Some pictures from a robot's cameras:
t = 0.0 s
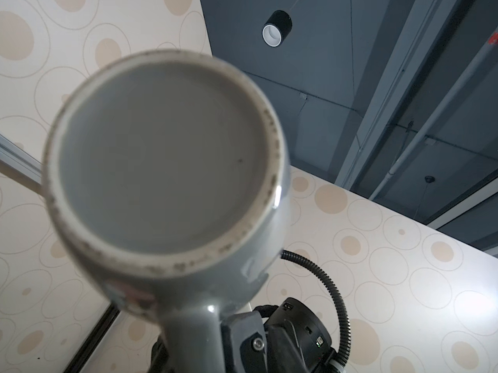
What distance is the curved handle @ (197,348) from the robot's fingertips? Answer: I estimate 0.033 m.
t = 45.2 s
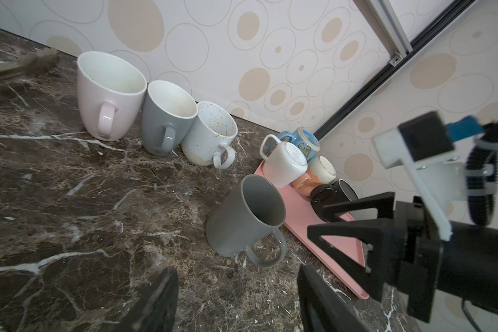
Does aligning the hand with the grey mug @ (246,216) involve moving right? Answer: Yes.
